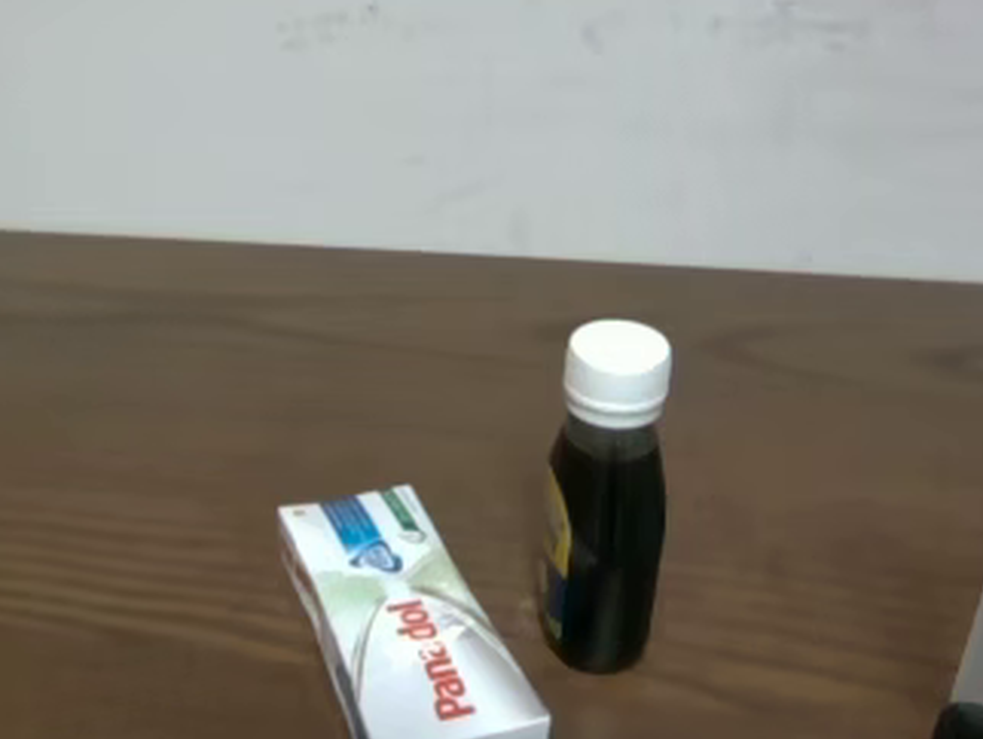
Input: Tell me the distance from the viewpoint to the white Panadol box.
Output: 27.3 cm
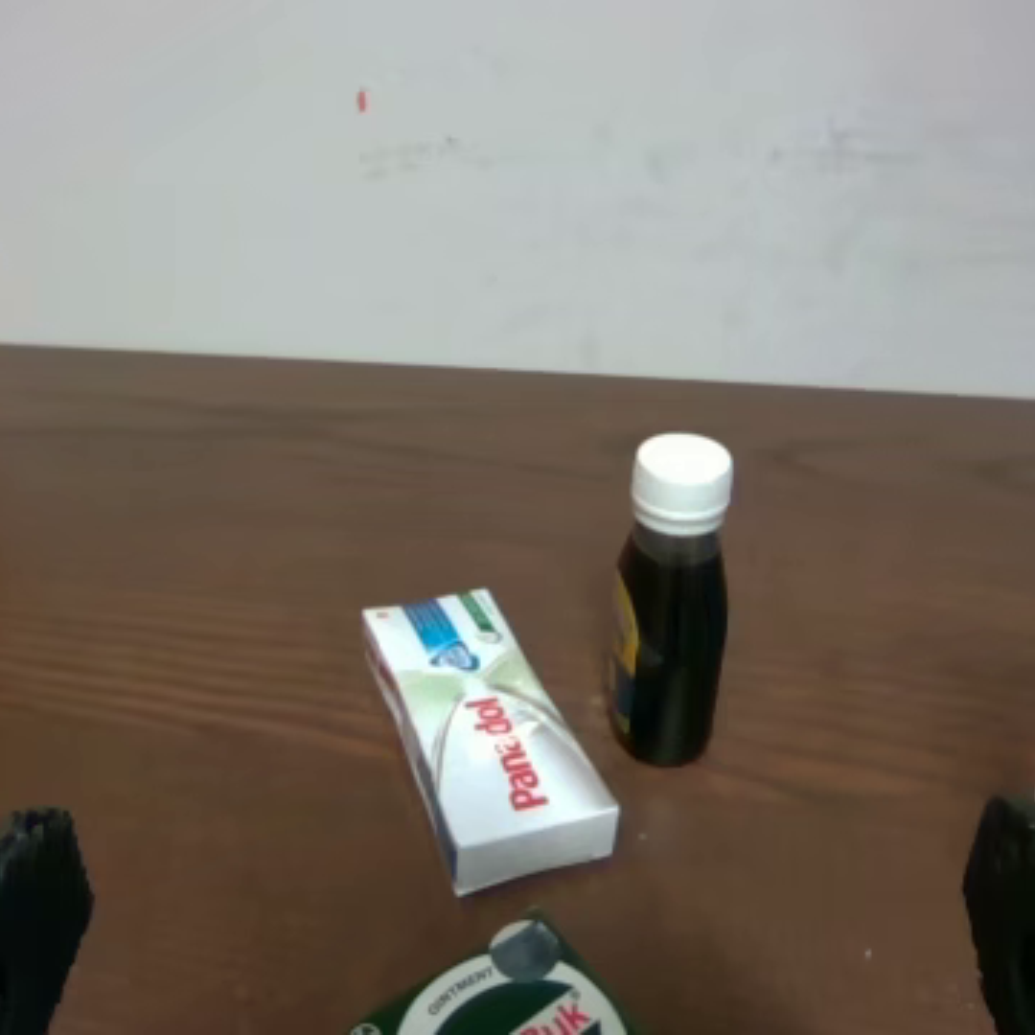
Input: Tell me the distance from the viewpoint to the white cap.
Output: 27.6 cm
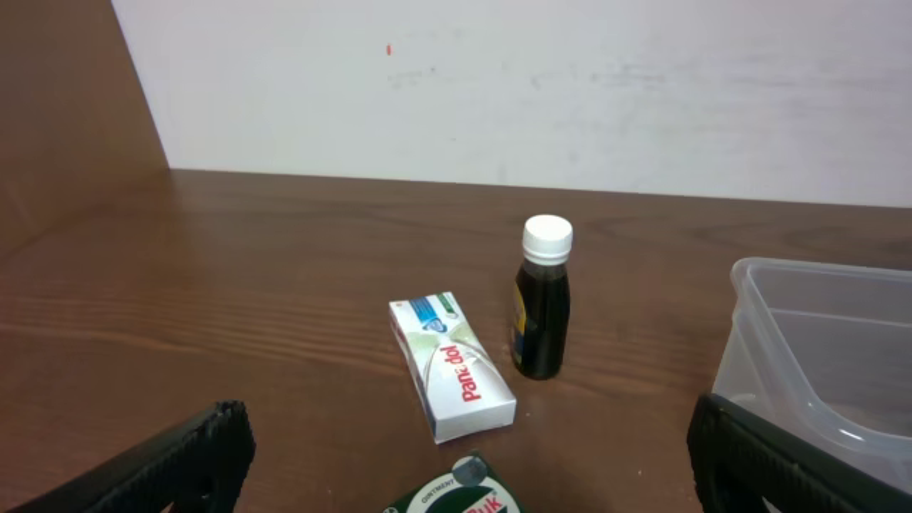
Input: Tell me the distance from the viewpoint to the white cap.
Output: 27.7 cm
